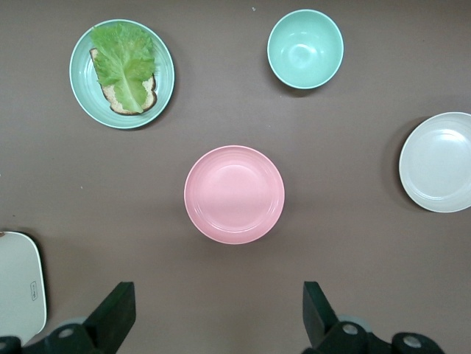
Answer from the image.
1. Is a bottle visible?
nope
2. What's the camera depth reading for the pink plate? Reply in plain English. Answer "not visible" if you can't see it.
The scene depth at the pink plate is 22.9 inches.
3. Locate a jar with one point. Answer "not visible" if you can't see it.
not visible
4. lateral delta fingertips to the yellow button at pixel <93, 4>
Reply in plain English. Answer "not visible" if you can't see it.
not visible
